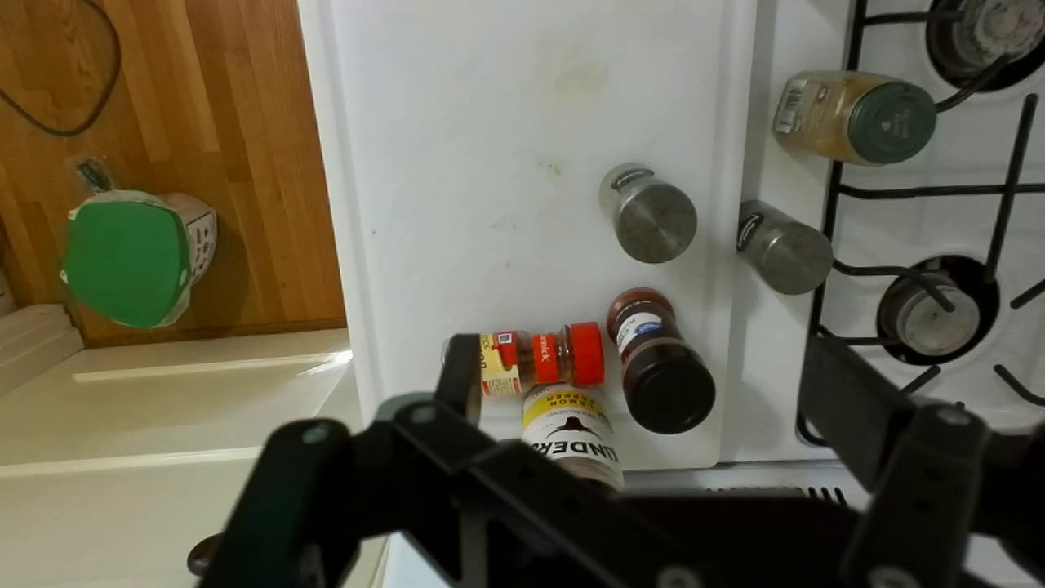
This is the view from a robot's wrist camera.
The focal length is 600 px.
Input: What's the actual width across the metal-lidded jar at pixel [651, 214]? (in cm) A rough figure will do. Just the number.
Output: 4
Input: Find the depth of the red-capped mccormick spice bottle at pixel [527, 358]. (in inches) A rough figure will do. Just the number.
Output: 16
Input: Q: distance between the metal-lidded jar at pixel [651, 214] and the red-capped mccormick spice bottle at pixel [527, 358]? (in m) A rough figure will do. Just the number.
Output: 0.14
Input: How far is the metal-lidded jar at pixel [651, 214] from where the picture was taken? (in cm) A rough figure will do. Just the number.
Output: 33
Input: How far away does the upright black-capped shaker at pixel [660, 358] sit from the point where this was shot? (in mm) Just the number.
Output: 335
